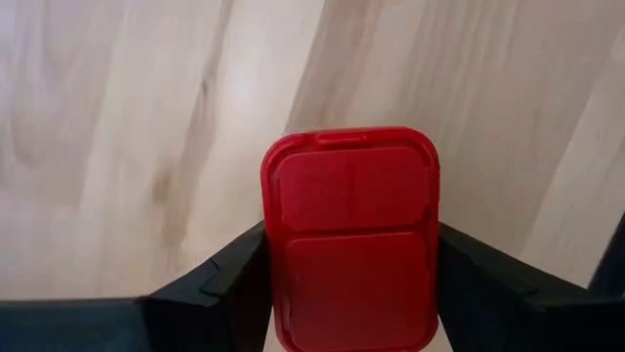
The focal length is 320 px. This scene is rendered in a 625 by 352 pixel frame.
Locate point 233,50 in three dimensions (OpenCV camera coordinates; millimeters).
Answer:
(-40, -63, 154)

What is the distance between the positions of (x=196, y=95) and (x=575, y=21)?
0.620 feet

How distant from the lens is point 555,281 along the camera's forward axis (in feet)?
0.204

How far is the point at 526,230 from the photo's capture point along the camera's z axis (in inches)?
6.67

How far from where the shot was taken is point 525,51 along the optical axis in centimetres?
15.5

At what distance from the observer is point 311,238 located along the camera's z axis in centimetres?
8.4

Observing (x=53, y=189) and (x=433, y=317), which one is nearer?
(x=433, y=317)

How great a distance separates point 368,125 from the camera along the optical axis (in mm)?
160

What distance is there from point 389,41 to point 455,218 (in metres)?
0.097

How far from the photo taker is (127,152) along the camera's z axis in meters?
0.162

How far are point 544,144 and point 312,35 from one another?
0.430 feet

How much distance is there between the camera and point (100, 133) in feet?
0.525

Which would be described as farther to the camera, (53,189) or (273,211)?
(53,189)

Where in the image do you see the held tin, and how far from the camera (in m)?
(352, 240), 0.084 m

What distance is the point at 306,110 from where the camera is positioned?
0.159 metres

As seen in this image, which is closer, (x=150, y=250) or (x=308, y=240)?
(x=308, y=240)

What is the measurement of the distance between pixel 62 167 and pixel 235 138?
0.092 m

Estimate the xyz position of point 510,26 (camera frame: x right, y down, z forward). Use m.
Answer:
(0.095, -0.074, 0.153)
